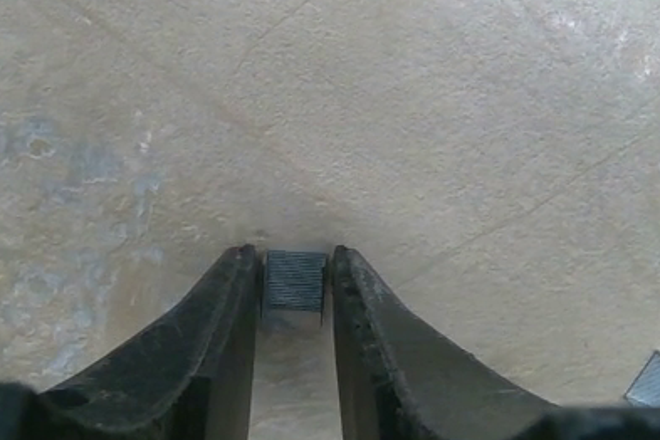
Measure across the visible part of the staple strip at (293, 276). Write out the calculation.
True size ≈ 1.2 cm
Edges: (291, 311), (295, 252)
Size in the image = √((295 - 291)² + (311 - 252)²) = 59 px
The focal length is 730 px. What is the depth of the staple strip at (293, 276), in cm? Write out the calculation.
Distance from the camera = focal length · true size / size in the image = 730 · 1.2 / 59 = 14.8 cm
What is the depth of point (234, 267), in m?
0.130
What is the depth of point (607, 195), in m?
0.145
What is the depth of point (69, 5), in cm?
13.9
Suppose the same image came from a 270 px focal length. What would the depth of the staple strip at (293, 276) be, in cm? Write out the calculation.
Distance from the camera = focal length · true size / size in the image = 270 · 1.2 / 59 = 5.5 cm
